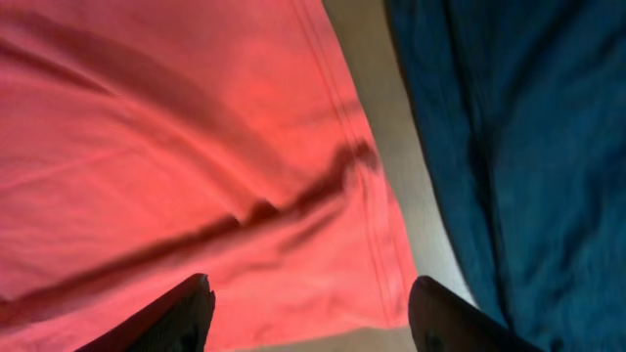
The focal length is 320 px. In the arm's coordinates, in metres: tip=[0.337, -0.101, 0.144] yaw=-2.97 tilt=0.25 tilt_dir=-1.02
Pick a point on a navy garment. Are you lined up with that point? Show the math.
Navy garment: at (514, 64)
Where the gripper would land: (329, 181)
Offset right in the picture: about 0.115 m
Offset up in the picture: about 0.084 m
Picture right, in the arm's axes = (cos(yaw), sin(yaw)) = (cos(-2.97), sin(-2.97)) = (-0.985, -0.171)
Picture up, in the arm's axes = (-sin(yaw), cos(yaw)) = (0.171, -0.985)
Move = offset right * picture right + offset up * picture up = 0.115 * (-0.985, -0.171) + 0.084 * (0.171, -0.985) = (-0.099, -0.102) m
Goal = tip + move = (0.337, -0.101) + (-0.099, -0.102) = (0.238, -0.203) m
Distance to move = sqrt((-0.099)^2 + (-0.102)^2) = 0.142 m
Lined up (within 0.02 m)? 0.142 >= 0.02, so no
